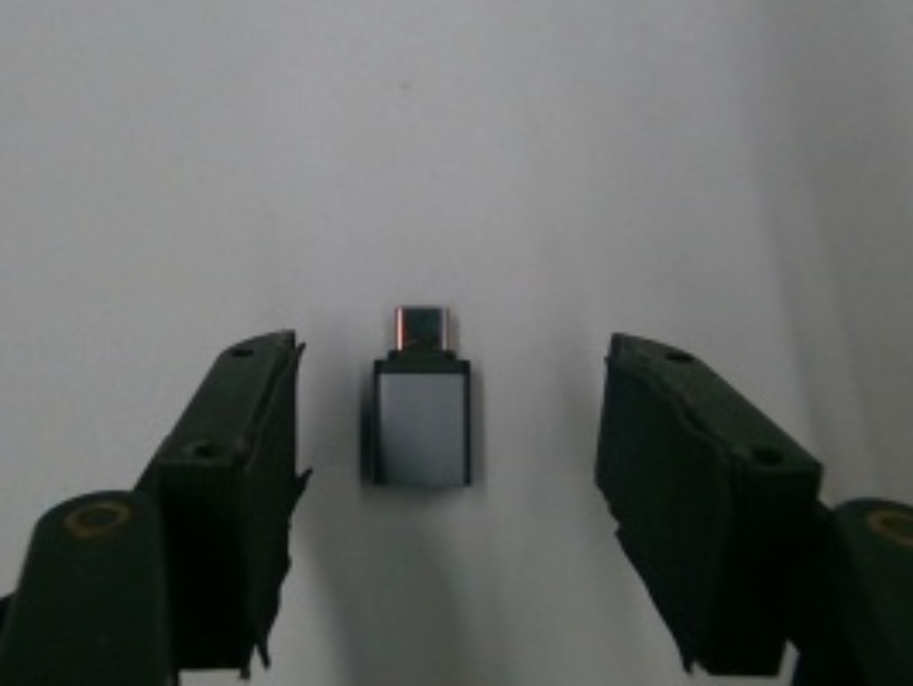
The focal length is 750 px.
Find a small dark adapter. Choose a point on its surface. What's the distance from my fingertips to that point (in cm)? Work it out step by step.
Where the fingertips would meet: pixel (435, 375), depth ~ 11.2 cm
Small dark adapter: pixel (420, 375), depth ~ 11.0 cm
Forward = object depth - fingertip depth = 11.0 - 11.2 = -0.2 cm
Right of the fingertips ~ -0.2 cm
Down from the fingertips ~ 0.0 cm
Total distance = sqrt(forward**2 + right**2 + down**2) = sqrt((-0.2)**2 + (-0.2)**2 + 0.0**2) = 0.3 cm
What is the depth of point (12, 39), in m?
0.127
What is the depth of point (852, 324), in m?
0.114
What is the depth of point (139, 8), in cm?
12.6
